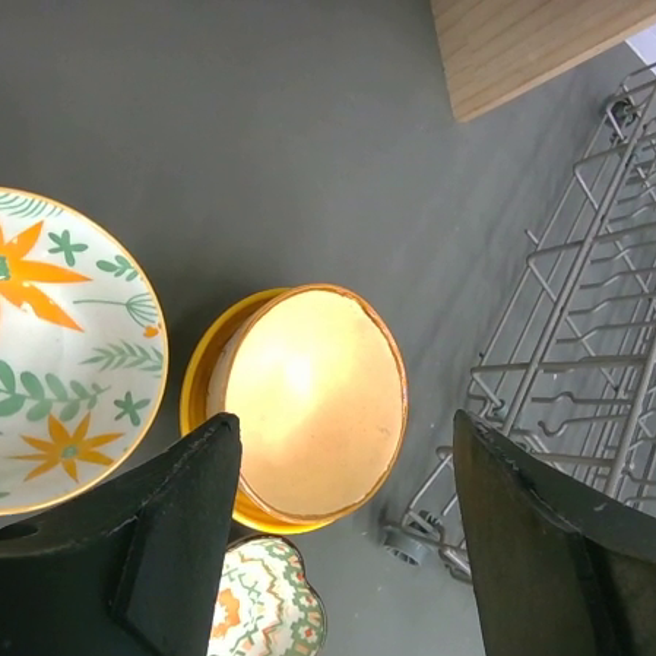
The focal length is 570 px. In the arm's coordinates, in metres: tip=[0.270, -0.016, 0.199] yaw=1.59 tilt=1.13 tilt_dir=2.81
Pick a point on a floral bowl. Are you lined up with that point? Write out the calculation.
Floral bowl: pixel (269, 621)
Where the gripper would land if lowered vertically: (143, 431)
Offset right in the image: about 0.069 m
Offset up in the image: about -0.103 m
Image right, in the arm's axes = (cos(yaw), sin(yaw)) = (cos(1.59), sin(1.59)) = (-0.019, 1.000)
Image up, in the arm's axes = (-sin(yaw), cos(yaw)) = (-1.000, -0.019)
Move = offset right * image right + offset up * image up = 0.069 * (-0.019, 1.000) + (-0.103) * (-1.000, -0.019) = (0.102, 0.071) m
Goal = tip + move = (0.270, -0.016) + (0.102, 0.071) = (0.372, 0.055) m
Length of the move = sqrt(0.102^2 + 0.071^2) = 0.124 m
Lined up (within 0.02 m)? 0.124 >= 0.02, so no
